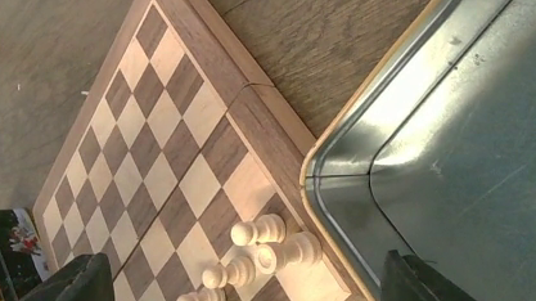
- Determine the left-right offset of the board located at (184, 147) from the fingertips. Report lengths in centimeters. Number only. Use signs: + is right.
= -3.9
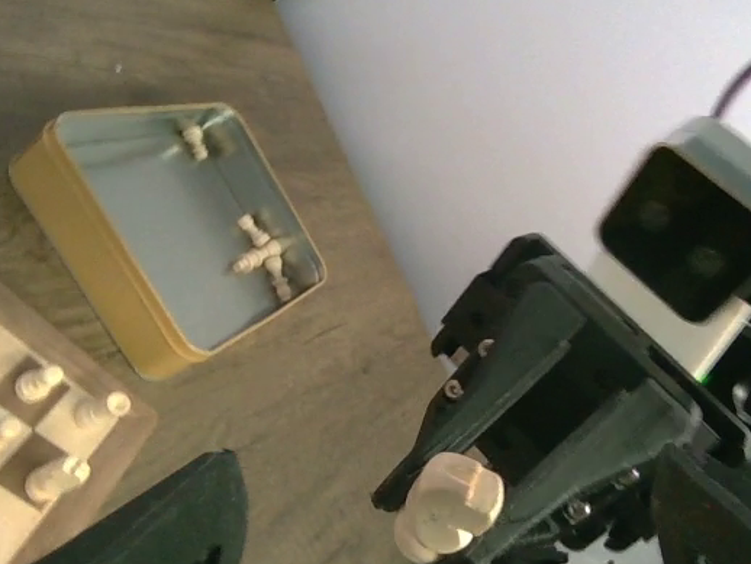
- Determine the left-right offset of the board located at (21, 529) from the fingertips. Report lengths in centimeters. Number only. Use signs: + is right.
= -21.5
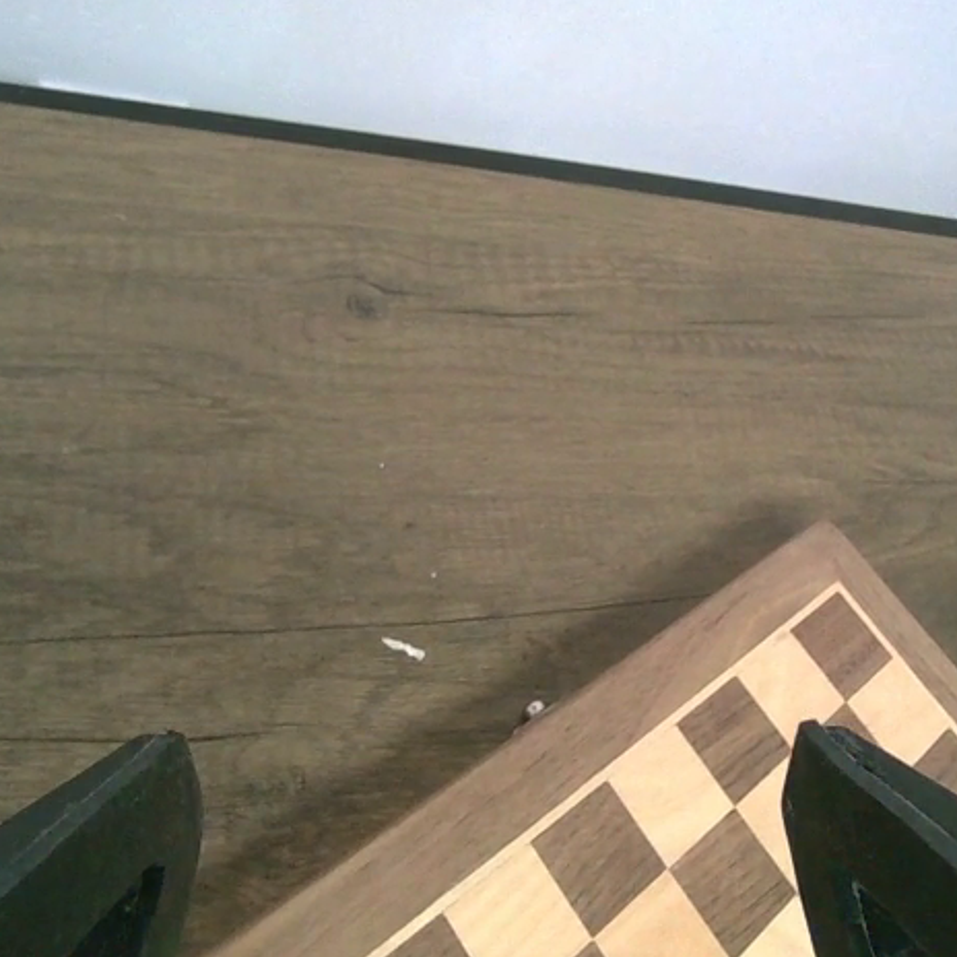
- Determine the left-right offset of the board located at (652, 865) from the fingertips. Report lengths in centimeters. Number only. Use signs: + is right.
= +4.7
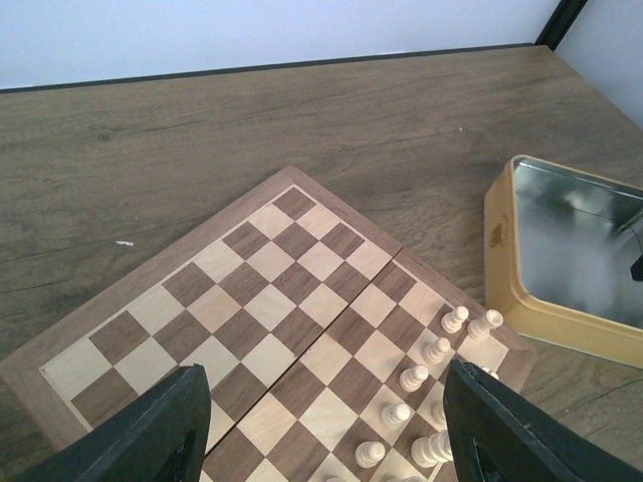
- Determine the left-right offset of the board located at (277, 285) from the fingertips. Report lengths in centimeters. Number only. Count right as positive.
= -4.0
